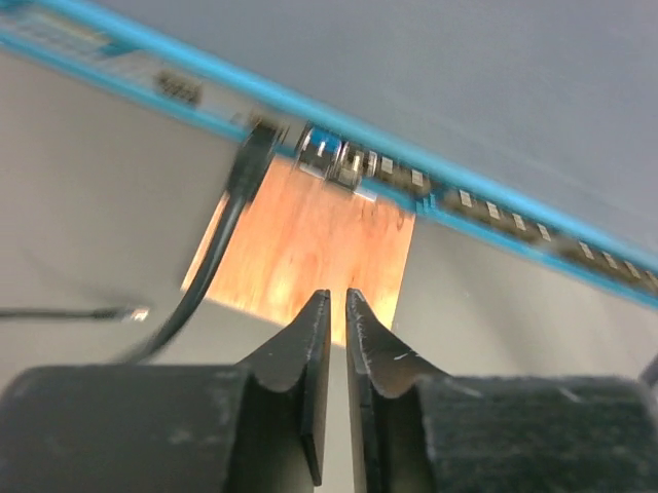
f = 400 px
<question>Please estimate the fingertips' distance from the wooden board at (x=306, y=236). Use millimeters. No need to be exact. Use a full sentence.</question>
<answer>The Euclidean distance from the gripper fingertips to the wooden board is 298 mm.</answer>
